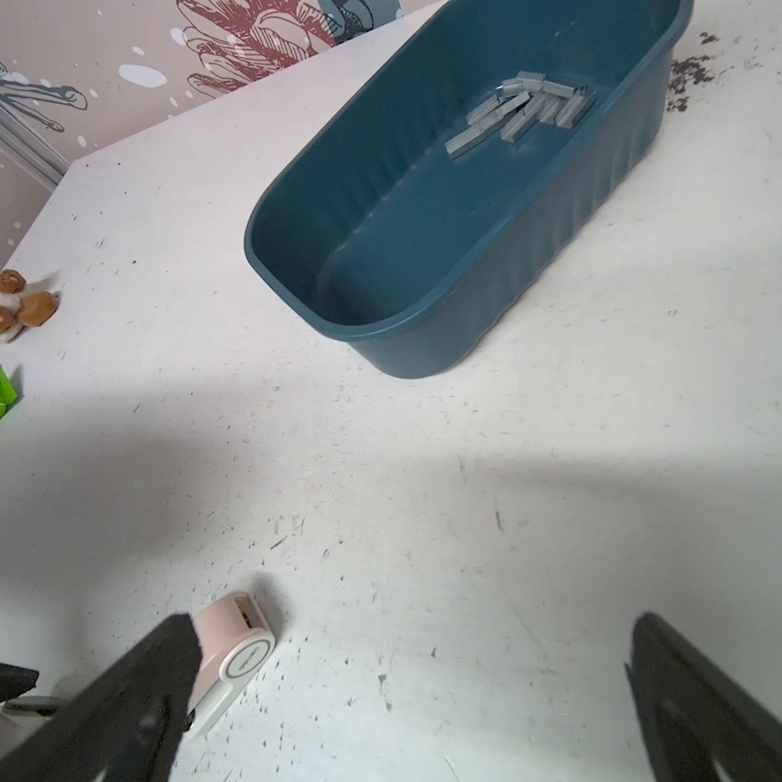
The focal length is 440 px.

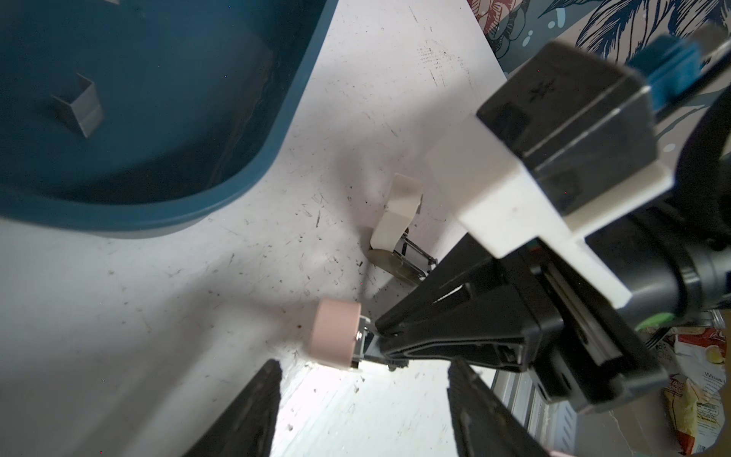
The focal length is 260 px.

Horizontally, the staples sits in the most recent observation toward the left.
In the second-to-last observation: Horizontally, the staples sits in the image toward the right.
